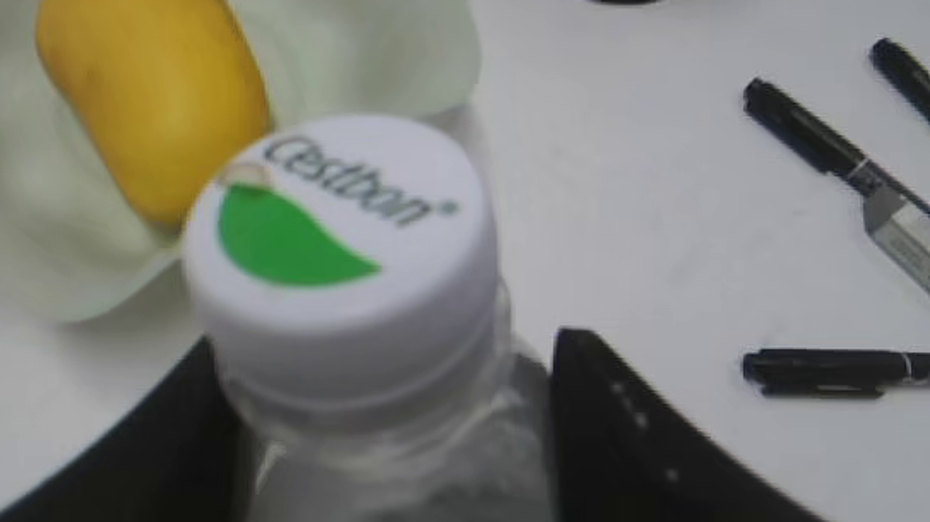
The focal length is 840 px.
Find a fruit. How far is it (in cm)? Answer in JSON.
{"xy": [144, 48], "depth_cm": 26.4}
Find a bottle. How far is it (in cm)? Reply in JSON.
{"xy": [341, 266], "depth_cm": 8.2}
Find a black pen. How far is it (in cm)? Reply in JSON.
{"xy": [786, 372], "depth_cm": 26.6}
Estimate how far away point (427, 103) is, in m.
0.265
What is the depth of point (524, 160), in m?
0.314
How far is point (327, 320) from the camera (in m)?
0.079
